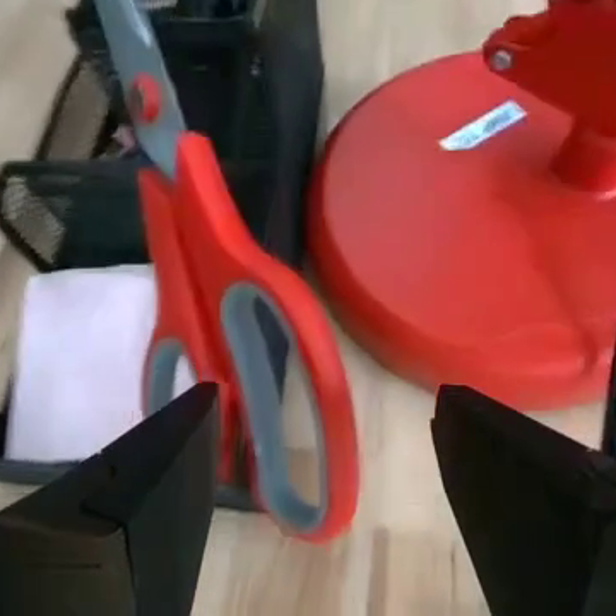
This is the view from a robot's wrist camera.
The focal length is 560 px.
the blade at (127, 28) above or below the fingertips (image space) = above
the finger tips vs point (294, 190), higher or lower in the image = lower
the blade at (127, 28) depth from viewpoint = 129 mm
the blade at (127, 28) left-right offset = left 46 mm
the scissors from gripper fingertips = 38 mm
